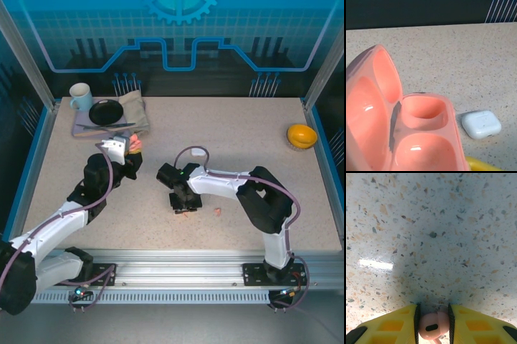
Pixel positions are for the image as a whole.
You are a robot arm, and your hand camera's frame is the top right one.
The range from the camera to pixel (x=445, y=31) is 620 millimetres.
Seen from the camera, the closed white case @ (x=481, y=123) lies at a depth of 385 millimetres.
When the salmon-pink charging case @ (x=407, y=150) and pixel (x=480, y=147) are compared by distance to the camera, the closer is the salmon-pink charging case @ (x=407, y=150).
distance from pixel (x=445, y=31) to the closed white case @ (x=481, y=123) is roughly 307 millimetres
